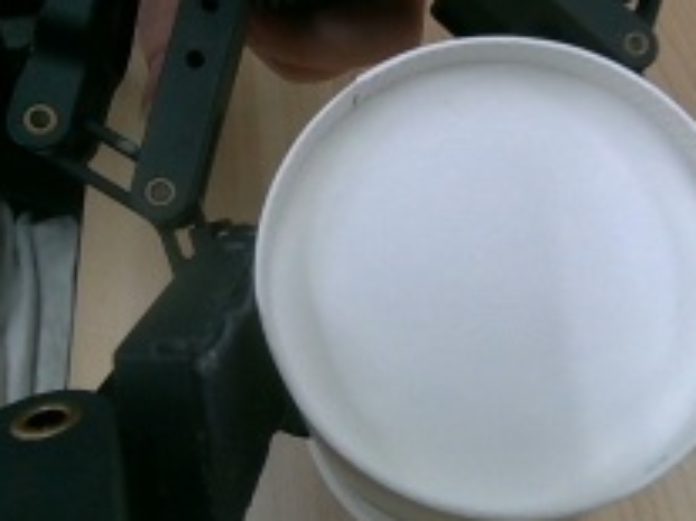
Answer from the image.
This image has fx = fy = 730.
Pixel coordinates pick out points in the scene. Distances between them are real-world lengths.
From the spot at <421, 196> to the spot at <55, 482> it is 0.047 m.
Checking the spot at <55, 482> against the spot at <102, 290>, the one with less depth is the spot at <55, 482>.
The spot at <569, 294> is at a depth of 0.081 m.
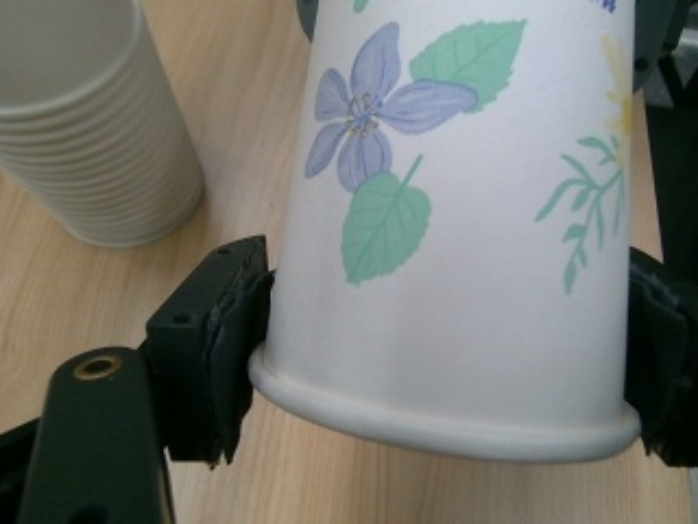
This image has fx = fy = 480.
From the spot at <581, 38> to the spot at <241, 151> it is 0.212 m.
Checking the spot at <406, 472> against the spot at <380, 169>, the one with less depth is the spot at <380, 169>.
The spot at <241, 151> is at a depth of 0.256 m.
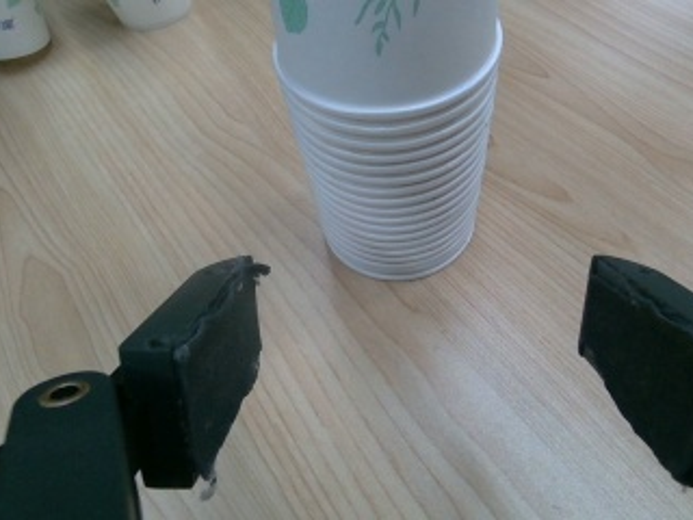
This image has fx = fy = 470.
From the spot at <650, 157> to the spot at <364, 55> it is 0.184 m.
Checking the spot at <447, 302> against the spot at <644, 417>, the one with less depth is the spot at <644, 417>.
The spot at <579, 477> is at a depth of 0.158 m.
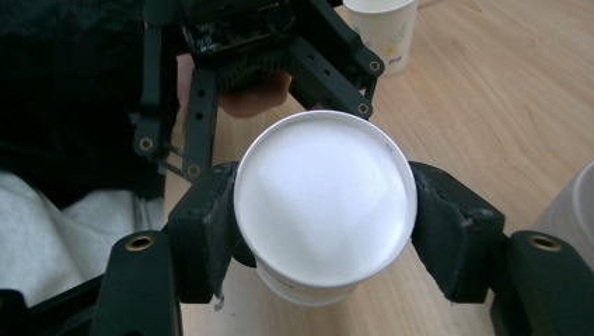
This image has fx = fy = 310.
From the spot at <163, 125> to the spot at <191, 322> it is 0.170 m.
Checking the spot at <353, 305> against the spot at <427, 74>, the one with less depth is the spot at <353, 305>.
The spot at <443, 317> is at a depth of 0.194 m.
